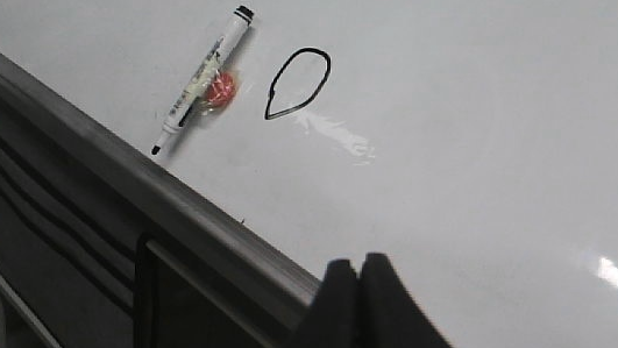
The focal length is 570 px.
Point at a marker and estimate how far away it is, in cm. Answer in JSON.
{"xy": [241, 20], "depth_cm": 45.0}
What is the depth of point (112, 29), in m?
0.55
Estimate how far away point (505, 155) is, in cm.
35.2
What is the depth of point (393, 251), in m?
0.37
